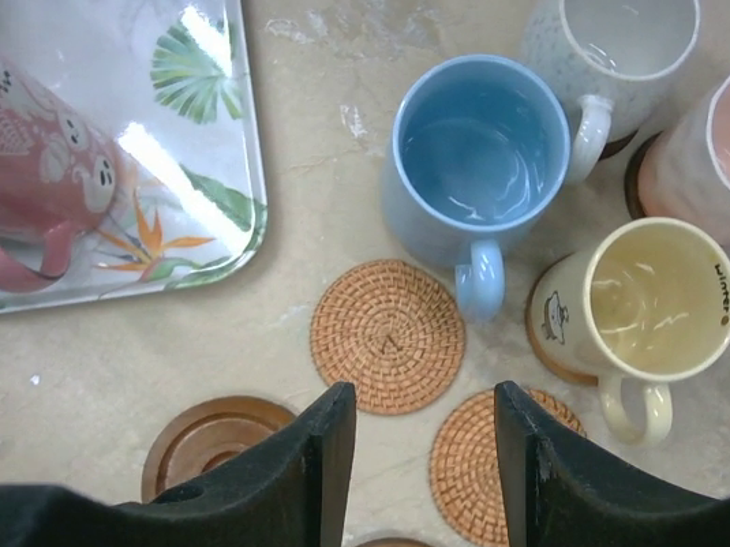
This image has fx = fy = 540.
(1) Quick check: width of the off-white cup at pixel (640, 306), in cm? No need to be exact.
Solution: 8cm wide.
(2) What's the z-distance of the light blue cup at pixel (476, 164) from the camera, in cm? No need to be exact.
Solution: The depth is 35cm.
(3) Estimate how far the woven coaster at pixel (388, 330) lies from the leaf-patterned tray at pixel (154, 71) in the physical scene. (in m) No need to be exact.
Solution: It's about 0.22m.
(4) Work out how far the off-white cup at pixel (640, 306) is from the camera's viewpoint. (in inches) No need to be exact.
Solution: 14in from the camera.
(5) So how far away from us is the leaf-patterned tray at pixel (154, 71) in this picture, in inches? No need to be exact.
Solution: About 13in.
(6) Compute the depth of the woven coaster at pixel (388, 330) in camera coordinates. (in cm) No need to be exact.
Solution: About 35cm.
